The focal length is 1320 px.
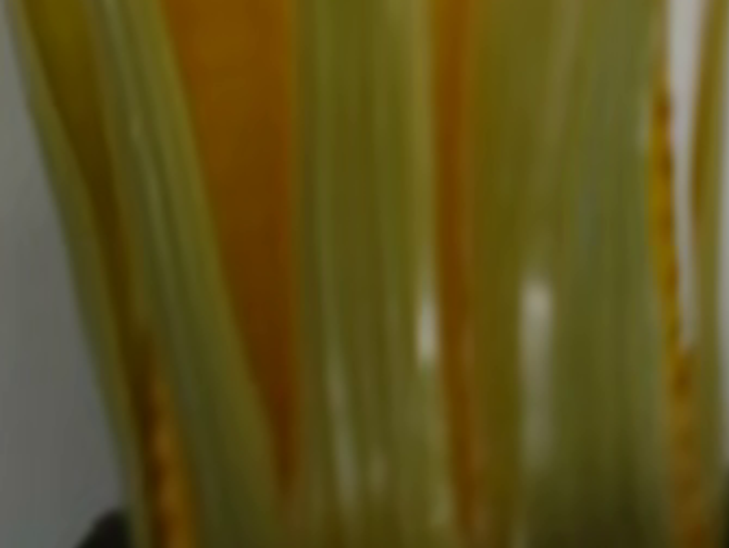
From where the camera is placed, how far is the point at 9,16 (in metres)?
0.12

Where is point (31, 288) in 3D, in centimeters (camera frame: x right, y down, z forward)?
(-3.1, 0.1, 12.4)

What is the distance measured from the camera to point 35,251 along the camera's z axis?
124 mm

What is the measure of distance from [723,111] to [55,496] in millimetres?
73

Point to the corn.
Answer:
(423, 233)

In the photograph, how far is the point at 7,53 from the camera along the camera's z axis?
123mm

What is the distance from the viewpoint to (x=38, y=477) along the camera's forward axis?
4.95 inches

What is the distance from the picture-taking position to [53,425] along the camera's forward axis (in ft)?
0.41

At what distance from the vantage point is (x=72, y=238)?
0.12 metres

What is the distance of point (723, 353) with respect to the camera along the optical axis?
0.420 ft

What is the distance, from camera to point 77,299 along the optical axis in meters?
0.12

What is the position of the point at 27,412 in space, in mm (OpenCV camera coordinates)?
(-31, 13, 125)
